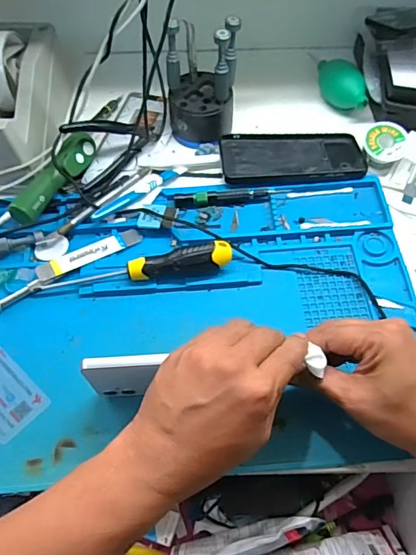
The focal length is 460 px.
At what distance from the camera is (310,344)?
364 mm

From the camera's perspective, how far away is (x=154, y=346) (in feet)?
1.468

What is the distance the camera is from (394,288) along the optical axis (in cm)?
47.7

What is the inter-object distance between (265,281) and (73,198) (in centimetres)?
24.4

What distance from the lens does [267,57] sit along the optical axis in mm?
694

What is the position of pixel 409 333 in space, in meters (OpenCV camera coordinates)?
(0.150, 0.042, 0.338)

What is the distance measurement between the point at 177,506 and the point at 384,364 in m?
0.268

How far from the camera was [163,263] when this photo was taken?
0.463 metres

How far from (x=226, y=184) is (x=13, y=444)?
1.153 ft

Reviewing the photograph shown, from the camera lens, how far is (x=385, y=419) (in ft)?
1.060

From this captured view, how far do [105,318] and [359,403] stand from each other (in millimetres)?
259

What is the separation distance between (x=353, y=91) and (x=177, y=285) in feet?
1.122

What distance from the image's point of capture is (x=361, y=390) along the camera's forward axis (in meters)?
0.333

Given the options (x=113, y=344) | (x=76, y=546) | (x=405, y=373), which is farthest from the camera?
(x=113, y=344)

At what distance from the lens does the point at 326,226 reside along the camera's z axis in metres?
0.518

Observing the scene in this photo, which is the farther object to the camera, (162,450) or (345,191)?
(345,191)

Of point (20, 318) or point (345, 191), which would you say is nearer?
point (20, 318)

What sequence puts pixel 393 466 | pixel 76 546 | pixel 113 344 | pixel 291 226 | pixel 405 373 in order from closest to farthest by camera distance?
pixel 76 546
pixel 405 373
pixel 393 466
pixel 113 344
pixel 291 226

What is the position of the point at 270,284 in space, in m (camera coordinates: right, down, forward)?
(0.065, 0.007, 0.482)

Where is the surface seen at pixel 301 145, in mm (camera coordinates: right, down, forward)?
(117, -166, 588)

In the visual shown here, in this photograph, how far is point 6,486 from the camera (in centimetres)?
38.5

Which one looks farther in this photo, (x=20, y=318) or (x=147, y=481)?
(x=20, y=318)

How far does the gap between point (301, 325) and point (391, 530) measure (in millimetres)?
222
